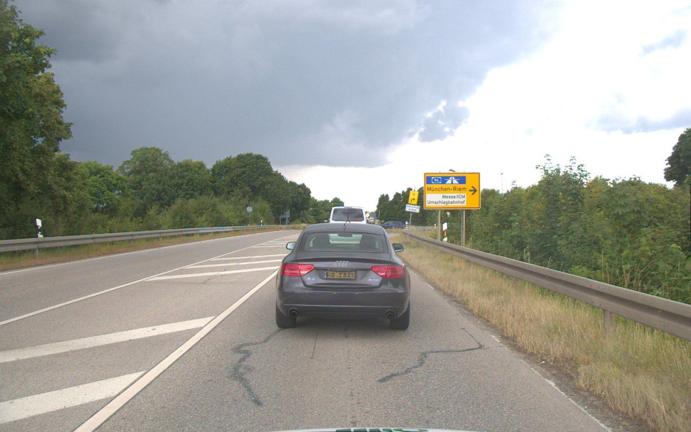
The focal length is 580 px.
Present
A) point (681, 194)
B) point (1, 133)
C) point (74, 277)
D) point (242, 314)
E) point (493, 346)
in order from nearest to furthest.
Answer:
point (493, 346) → point (242, 314) → point (74, 277) → point (1, 133) → point (681, 194)

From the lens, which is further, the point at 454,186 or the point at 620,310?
the point at 454,186

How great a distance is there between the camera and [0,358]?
6105mm

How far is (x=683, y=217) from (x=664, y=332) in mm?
19824

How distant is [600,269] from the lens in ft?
39.1

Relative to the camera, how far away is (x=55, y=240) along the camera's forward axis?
18701 millimetres

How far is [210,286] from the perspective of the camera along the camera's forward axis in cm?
1243

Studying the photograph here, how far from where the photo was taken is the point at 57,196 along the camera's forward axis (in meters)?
24.8

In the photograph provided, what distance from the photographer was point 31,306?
943 cm

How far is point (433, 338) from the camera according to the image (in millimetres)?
7360

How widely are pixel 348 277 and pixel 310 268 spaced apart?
478 millimetres

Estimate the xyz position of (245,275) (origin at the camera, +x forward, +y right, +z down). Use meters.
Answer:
(14.77, -2.69, 1.54)

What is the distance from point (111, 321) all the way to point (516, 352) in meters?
5.53

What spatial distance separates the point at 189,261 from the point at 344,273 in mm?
13055

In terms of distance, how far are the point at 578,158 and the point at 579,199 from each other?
2.35m

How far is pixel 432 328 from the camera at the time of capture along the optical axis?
318 inches

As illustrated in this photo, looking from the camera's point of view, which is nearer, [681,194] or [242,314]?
[242,314]

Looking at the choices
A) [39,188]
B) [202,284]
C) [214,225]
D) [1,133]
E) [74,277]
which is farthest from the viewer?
[214,225]

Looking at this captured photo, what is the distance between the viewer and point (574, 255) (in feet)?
38.5

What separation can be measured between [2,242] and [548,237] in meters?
16.9

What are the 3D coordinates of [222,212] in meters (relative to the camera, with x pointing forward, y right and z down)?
(50.90, -11.22, -0.01)

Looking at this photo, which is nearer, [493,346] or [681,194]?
[493,346]

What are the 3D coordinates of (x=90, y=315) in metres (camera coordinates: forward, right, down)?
(8.62, -3.87, 1.45)
